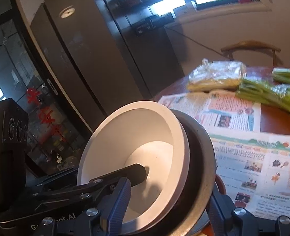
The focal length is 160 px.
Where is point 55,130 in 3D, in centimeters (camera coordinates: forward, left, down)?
(153.6, 97.1, 10.2)

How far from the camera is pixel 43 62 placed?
1.319 meters

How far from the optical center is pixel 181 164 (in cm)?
9.1

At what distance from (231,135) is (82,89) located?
125.4 centimetres

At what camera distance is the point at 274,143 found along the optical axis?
0.811 feet

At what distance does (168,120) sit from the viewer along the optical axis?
117mm

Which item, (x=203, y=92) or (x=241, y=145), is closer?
(x=241, y=145)

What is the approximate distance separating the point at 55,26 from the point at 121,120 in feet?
4.168

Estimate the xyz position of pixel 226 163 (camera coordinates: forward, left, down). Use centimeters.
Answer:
(27.5, -16.0, 8.6)

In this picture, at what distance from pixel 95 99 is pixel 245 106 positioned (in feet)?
3.768

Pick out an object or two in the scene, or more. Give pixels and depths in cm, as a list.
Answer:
- refrigerator (105, 35): 83.5 cm

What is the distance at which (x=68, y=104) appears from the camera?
1.584 m

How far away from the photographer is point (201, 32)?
1.147 m

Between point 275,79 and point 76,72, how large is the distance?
1.285 meters

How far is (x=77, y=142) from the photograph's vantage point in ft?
5.804

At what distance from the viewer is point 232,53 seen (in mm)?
1108

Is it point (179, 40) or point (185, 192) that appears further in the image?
point (179, 40)

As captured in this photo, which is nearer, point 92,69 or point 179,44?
point 92,69
